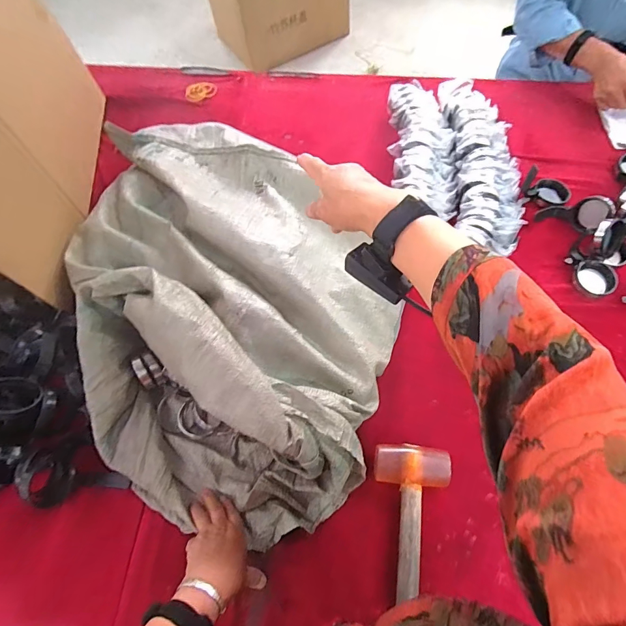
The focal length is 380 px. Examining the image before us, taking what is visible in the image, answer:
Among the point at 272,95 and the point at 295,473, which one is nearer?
the point at 295,473

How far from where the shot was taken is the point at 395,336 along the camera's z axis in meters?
0.666

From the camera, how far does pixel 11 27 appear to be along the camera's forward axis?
2.189 ft

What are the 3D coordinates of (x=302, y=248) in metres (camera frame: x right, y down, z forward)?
(-0.016, -0.108, 0.646)

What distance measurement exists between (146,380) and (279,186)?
1.401ft

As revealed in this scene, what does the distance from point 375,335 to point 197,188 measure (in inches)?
16.14

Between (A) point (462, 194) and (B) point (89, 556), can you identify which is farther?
(A) point (462, 194)

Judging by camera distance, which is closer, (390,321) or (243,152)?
(390,321)

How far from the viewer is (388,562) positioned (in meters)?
0.519

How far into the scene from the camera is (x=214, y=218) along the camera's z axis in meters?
0.644

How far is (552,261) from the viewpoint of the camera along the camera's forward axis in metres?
0.724

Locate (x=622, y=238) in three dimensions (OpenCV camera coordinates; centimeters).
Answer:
(59.8, -14.4, 70.4)

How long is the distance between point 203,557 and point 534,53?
131.6 cm

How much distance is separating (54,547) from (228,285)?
47.6 centimetres

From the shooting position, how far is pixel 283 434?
472mm

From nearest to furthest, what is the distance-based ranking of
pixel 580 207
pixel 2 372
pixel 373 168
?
pixel 2 372 < pixel 580 207 < pixel 373 168

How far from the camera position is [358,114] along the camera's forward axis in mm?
961

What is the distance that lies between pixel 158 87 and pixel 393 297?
1.003 m

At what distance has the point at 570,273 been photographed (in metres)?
0.712

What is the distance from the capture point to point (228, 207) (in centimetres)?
67.4

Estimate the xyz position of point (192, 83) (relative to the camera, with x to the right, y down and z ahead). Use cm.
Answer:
(-31.5, -60.2, 104.5)

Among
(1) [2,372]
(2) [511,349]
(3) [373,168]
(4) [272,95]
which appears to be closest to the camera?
(2) [511,349]

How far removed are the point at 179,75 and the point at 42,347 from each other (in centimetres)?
79.2
